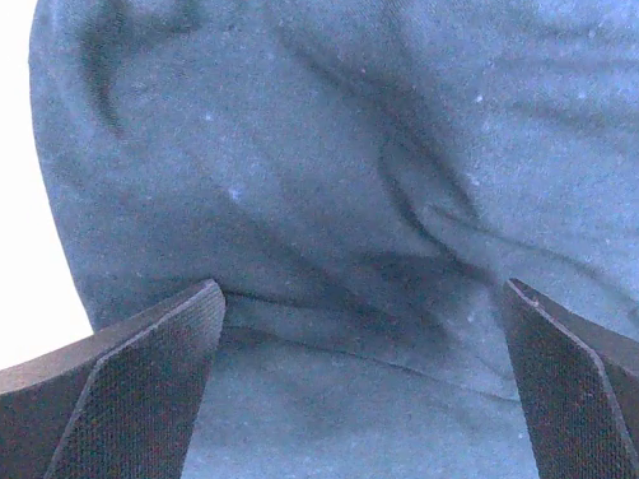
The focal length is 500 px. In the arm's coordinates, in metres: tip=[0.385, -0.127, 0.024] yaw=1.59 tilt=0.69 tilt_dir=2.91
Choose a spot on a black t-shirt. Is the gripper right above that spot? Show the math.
Black t-shirt: pixel (477, 108)
Going straight down, the gripper lands at: (355, 276)
Offset right in the picture ≈ 0.033 m
Offset up in the picture ≈ 0.051 m
Picture right, in the arm's axes = (cos(yaw), sin(yaw)) = (cos(1.59), sin(1.59)) = (-0.019, 1.000)
Picture up, in the arm's axes = (-sin(yaw), cos(yaw)) = (-1.000, -0.019)
Move = offset right × picture right + offset up × picture up = 0.033 × (-0.019, 1.000) + 0.051 × (-1.000, -0.019) = (-0.052, 0.032) m
New position = tip + move = (0.385, -0.127) + (-0.052, 0.032) = (0.333, -0.095) m
Distance to move = √((-0.052)² + 0.032²) = 0.061 m
Lined up (within 0.02 m)? 0.061 ≥ 0.02, so no
